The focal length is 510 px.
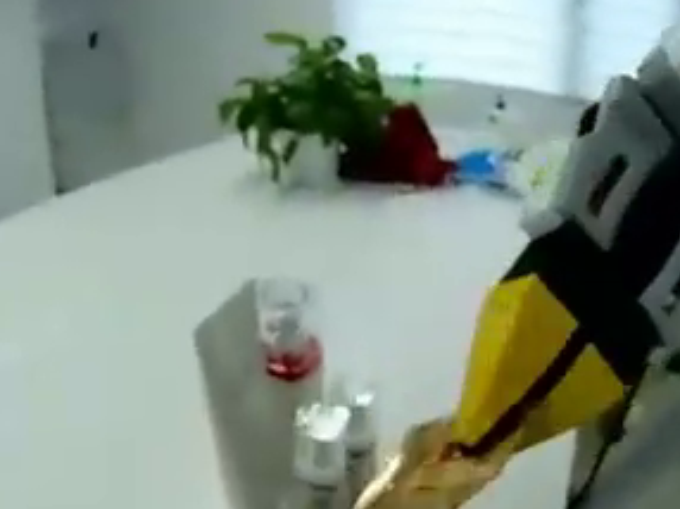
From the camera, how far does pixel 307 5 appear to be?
244.8 centimetres

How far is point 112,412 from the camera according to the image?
1.426 feet

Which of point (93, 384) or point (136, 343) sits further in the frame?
point (136, 343)

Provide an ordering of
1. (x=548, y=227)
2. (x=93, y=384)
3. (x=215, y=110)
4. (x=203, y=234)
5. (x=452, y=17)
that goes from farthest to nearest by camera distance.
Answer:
(x=215, y=110) > (x=452, y=17) > (x=203, y=234) > (x=93, y=384) > (x=548, y=227)

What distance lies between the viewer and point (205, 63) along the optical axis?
2776 millimetres

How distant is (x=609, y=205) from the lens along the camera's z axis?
0.462 ft

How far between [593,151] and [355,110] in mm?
938

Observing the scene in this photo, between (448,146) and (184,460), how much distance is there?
3.524 feet

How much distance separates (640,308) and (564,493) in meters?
0.285

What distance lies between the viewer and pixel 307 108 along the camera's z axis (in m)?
0.989

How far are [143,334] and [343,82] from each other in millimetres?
706

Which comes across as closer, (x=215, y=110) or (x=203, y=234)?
(x=203, y=234)

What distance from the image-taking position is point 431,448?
0.134m

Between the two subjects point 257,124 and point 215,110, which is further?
point 215,110

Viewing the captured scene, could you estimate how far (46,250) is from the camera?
82.2 centimetres

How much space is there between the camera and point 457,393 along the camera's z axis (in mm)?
472

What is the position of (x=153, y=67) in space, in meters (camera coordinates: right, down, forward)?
(-1.160, -1.215, 2.905)

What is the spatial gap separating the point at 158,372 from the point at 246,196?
2.051 ft

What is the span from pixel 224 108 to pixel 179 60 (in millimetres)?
2087

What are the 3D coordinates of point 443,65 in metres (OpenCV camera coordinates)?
(0.504, -0.940, 2.334)

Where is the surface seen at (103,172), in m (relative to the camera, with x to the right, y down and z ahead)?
(-1.694, -0.636, 3.347)

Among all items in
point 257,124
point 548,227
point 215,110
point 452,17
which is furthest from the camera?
point 215,110

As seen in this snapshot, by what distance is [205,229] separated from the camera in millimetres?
884
